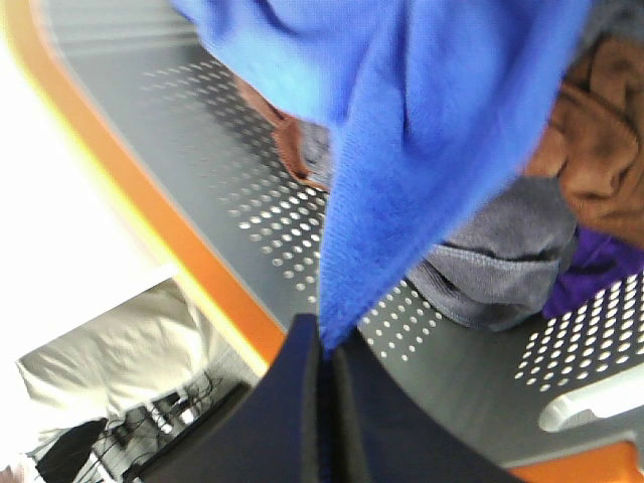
- How far apart are the point at (496, 369) and the grey perforated basket at (202, 181) in real space, point to point?
- Approximately 8.4 inches
- Find the distance between the grey perforated basket at (202, 181) and the camera.
- Approximately 12.3 inches
- How far off is the point at (538, 305) from whoever took this picture?
- Approximately 12.1 inches
